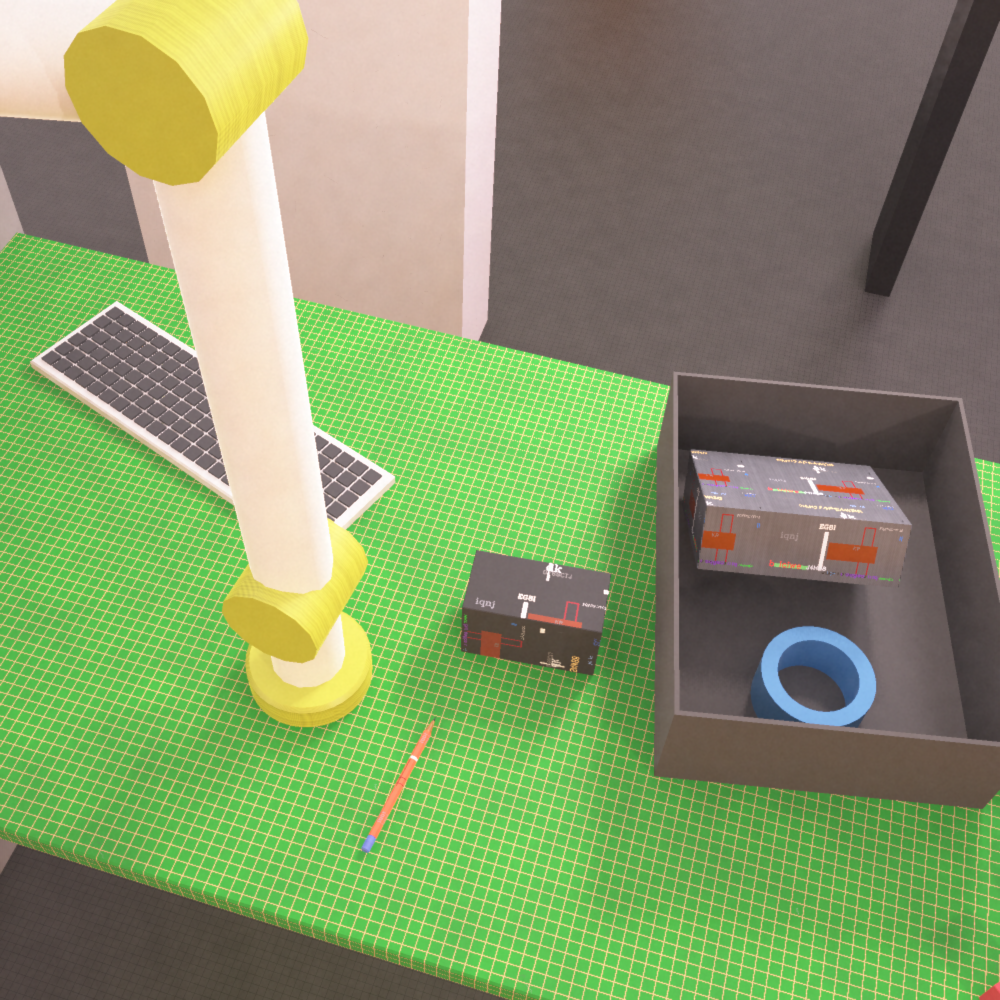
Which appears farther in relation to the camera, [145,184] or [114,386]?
[145,184]

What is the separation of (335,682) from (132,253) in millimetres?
2009

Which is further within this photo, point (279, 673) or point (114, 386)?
point (114, 386)

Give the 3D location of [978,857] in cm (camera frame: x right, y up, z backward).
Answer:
(42.4, -31.7, -105.0)

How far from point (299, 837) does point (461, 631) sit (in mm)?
238

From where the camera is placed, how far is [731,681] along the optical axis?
1.146m

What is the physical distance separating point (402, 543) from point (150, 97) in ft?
2.270

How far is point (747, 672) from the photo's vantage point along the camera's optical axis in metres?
1.153

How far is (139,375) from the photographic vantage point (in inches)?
52.86

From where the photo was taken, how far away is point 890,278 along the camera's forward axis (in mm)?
2777

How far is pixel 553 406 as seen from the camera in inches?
53.62

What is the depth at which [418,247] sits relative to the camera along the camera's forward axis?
7.658ft

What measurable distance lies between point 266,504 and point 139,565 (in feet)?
1.279

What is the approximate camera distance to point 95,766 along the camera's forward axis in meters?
1.069

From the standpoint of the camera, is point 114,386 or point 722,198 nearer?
point 114,386

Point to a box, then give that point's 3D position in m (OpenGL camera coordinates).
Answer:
(534, 612), at (0.032, -0.104, -1.094)

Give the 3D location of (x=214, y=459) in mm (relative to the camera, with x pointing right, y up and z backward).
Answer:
(-307, 43, -1272)

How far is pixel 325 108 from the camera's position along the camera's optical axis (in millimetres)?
2143
